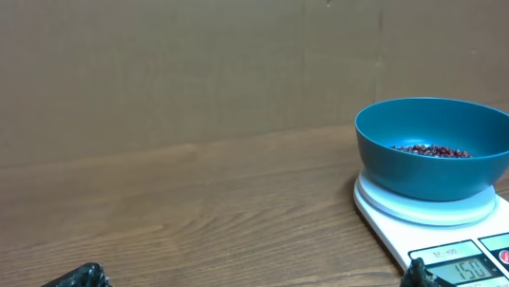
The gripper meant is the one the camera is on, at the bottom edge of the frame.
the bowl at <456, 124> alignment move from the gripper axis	25.5 cm right, 4.6 cm down
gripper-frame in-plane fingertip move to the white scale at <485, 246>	21.5 cm right, 11.8 cm down
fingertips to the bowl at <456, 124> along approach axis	31.0 cm
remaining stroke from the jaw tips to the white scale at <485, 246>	15.8 cm
